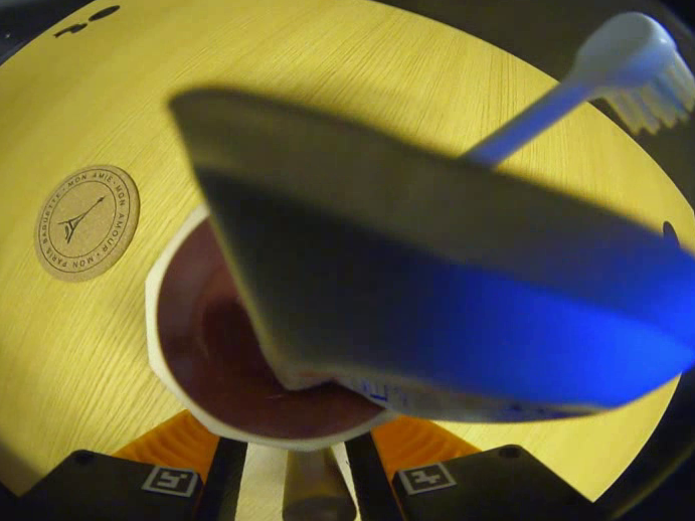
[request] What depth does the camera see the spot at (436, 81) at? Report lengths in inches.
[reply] 9.0 inches
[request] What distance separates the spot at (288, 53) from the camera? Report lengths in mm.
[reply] 218 millimeters
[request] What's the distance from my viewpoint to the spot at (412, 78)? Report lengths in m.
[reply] 0.224 meters
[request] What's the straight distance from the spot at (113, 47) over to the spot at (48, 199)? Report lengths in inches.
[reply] 8.9 inches
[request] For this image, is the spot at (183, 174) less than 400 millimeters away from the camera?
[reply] yes
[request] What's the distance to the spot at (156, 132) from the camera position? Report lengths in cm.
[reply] 18.1 centimeters
